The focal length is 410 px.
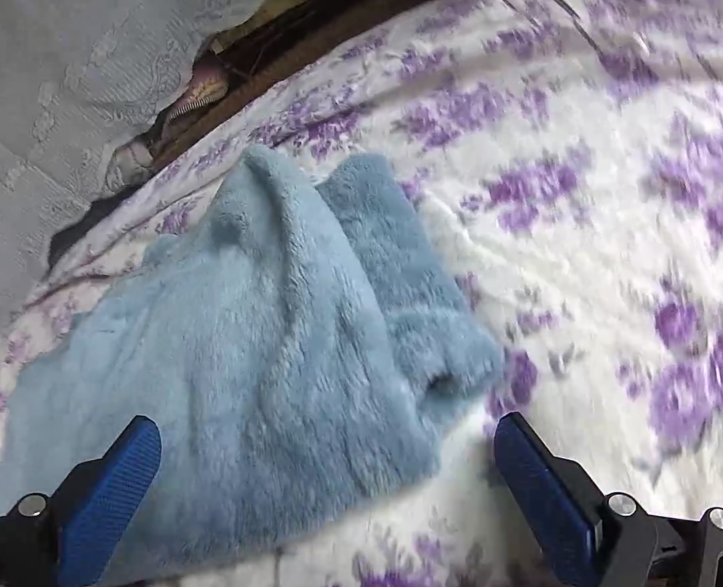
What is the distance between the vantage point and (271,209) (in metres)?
0.191

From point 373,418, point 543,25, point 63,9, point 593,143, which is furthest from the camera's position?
point 63,9

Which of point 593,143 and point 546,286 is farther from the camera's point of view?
point 593,143

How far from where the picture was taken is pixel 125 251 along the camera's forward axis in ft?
1.170

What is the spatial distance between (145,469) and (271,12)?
1.897 ft

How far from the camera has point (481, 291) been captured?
5.51 inches

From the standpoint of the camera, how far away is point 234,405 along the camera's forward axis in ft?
0.433

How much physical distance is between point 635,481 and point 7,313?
953 millimetres

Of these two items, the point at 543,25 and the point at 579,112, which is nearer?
the point at 579,112

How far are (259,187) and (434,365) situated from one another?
144 mm

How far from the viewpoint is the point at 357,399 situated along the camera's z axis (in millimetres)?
108

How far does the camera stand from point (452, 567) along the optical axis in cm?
9.0

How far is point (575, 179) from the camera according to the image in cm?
14.9

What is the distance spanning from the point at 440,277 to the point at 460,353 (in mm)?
36

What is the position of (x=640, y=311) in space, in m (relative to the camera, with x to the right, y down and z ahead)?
(0.085, 0.005, 0.104)

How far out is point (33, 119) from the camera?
0.450m

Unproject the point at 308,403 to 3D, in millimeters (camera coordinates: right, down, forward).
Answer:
(-15, 32, 117)

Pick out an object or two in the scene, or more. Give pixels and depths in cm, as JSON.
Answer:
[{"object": "sleeve cuff", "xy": [454, 363], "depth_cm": 10.4}]
